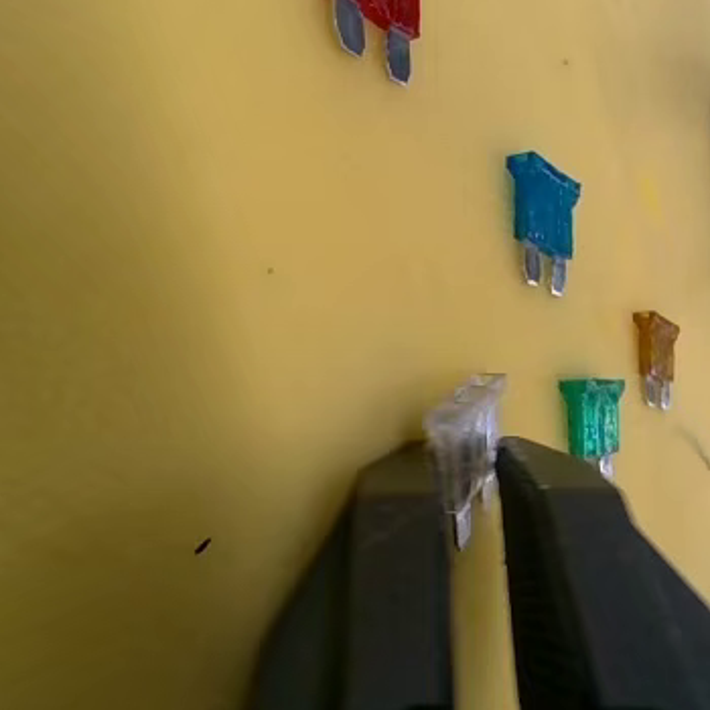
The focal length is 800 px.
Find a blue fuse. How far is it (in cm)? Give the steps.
Pixel: (544, 191)
Edge pixels: (542, 158), (558, 295)
Span in pixels = sqrt((558 - 542)^2 + (295 - 158)^2) = 138 px
Physical span: about 2.3 cm
Distance = focal length * physical span / span in pixels = 800 * 2.3 / 138 = 13.3 cm
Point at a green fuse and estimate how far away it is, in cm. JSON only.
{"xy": [589, 396], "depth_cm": 13.5}
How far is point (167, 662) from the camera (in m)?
0.06
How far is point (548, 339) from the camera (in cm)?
13.2
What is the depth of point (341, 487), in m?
0.08
